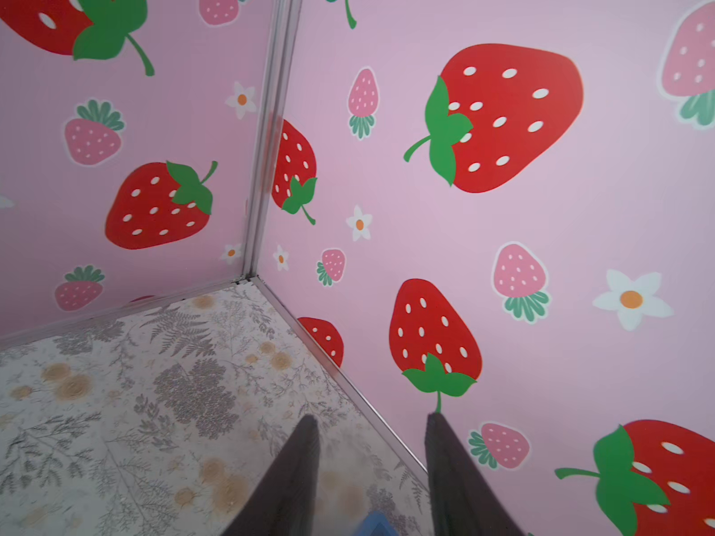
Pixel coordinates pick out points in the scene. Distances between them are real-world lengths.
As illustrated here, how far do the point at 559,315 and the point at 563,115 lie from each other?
217 mm

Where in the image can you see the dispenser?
(373, 522)

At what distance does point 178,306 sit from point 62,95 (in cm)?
36.7

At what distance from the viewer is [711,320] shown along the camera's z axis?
270 mm

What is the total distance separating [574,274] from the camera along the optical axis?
0.340 meters

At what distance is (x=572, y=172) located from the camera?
0.323 metres

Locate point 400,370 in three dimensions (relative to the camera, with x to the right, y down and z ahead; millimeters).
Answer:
(80, 175, 552)

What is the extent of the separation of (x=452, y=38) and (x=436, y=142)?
0.119 meters

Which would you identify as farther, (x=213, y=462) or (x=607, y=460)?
(x=213, y=462)

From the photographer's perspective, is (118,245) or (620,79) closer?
(620,79)

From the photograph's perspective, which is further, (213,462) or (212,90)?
(212,90)

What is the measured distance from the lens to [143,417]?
0.470m

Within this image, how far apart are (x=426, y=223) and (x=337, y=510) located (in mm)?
419

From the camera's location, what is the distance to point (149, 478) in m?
0.415

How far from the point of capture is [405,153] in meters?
0.459

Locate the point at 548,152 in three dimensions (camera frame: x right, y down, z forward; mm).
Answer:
(222, -124, 334)

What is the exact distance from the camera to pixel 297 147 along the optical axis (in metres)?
0.622

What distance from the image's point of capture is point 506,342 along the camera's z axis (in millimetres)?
410
